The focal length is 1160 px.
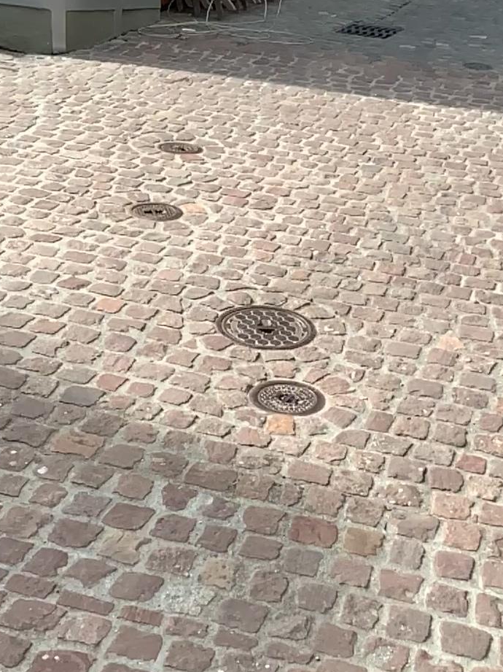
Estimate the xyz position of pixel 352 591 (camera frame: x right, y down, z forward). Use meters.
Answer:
(0.21, 0.53, 2.39)

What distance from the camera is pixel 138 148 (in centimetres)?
497

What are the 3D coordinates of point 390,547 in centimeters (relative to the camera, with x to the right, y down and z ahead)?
(31, 46, 254)

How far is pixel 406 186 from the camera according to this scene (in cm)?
481

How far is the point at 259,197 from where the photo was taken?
14.8 ft

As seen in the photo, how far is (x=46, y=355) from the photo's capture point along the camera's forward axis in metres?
3.20

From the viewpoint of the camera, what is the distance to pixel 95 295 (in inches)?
140

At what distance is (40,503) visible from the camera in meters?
2.58

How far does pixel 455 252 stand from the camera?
4.17 metres

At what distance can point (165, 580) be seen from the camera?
2.38m

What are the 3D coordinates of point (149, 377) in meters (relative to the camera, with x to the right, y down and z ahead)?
(-0.27, 0.11, 3.14)

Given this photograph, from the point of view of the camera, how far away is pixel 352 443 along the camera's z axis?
2.92 m
